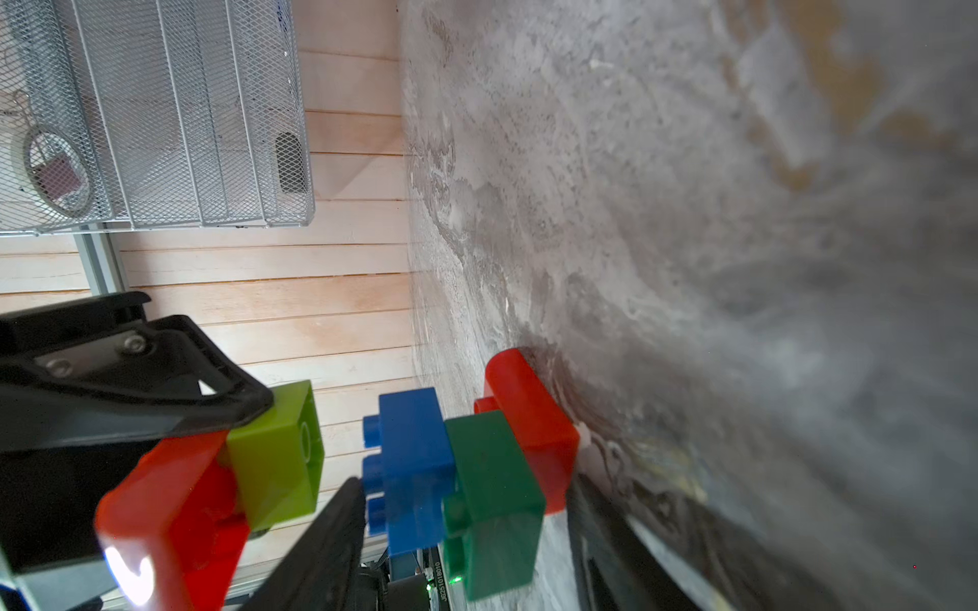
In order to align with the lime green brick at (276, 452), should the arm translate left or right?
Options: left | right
left
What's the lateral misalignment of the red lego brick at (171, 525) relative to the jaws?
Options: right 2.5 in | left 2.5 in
left 2.5 in
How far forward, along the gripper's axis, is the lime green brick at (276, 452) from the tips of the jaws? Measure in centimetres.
0.5 cm.
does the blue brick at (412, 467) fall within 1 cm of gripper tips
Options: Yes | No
No
